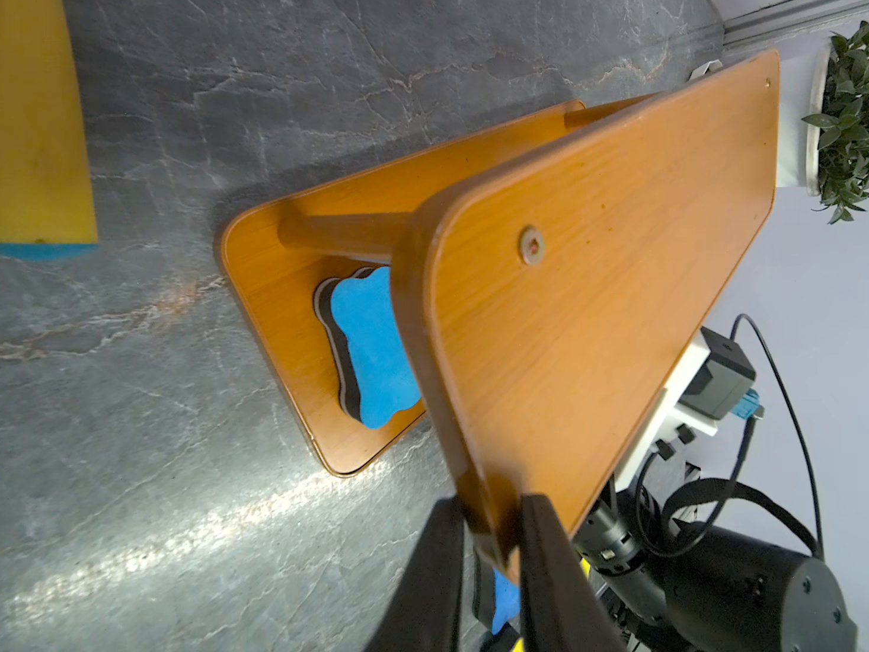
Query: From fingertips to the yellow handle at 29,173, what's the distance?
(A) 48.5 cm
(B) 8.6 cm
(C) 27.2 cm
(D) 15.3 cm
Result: D
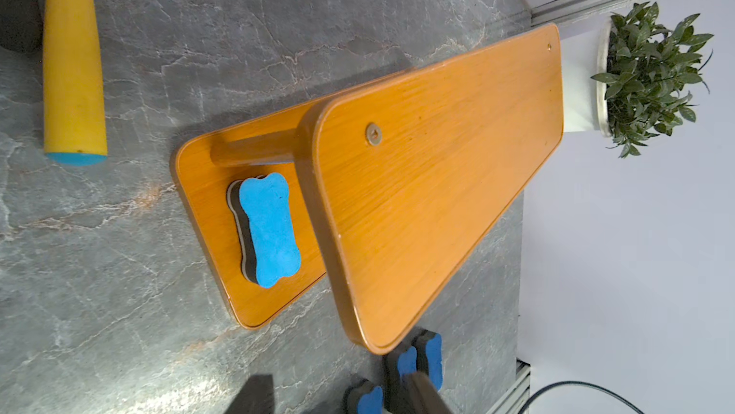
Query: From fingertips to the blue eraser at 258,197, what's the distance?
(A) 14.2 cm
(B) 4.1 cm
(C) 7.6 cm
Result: A
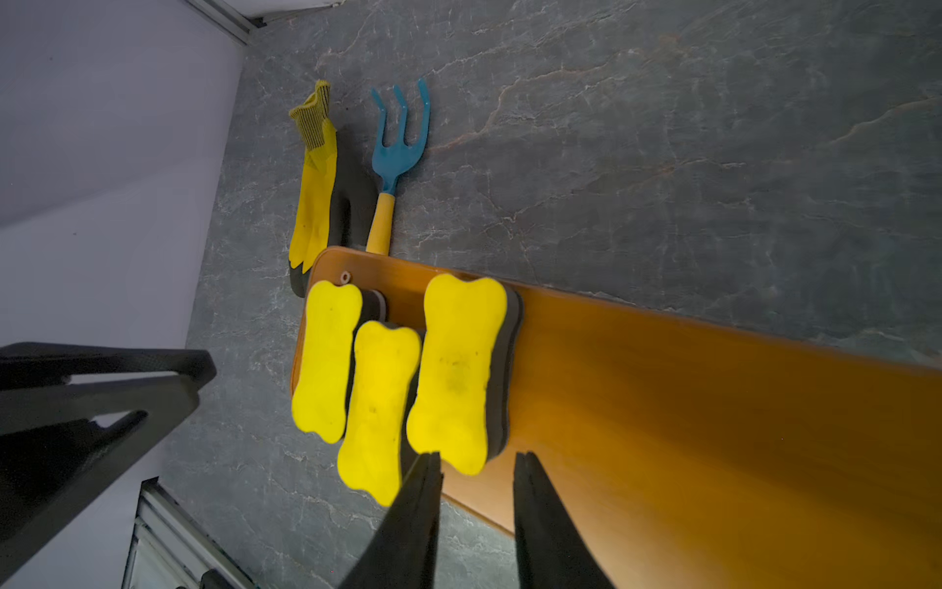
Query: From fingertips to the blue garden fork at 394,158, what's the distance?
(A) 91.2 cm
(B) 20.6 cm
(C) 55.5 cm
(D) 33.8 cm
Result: D
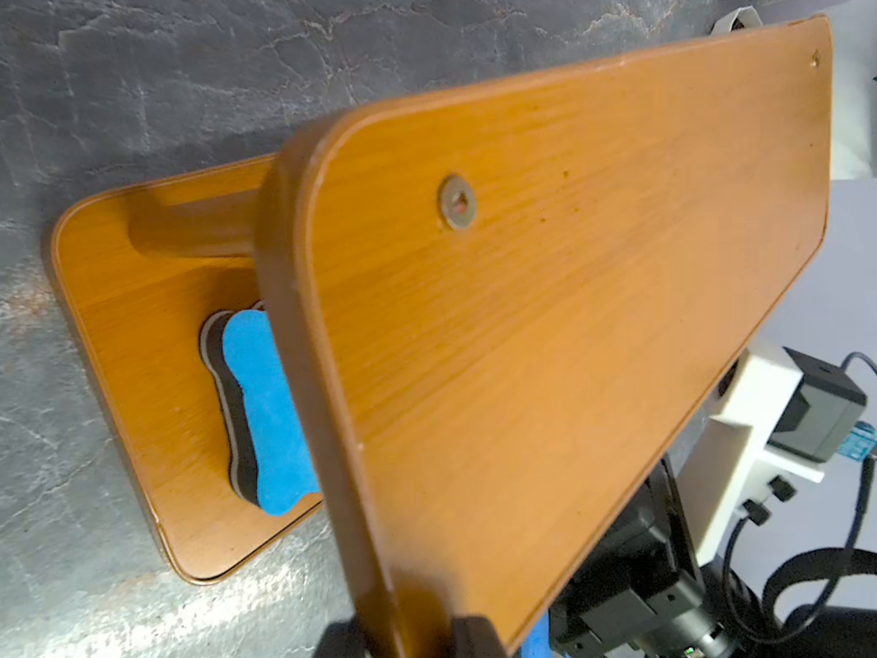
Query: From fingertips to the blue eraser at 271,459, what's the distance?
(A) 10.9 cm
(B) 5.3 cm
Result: A
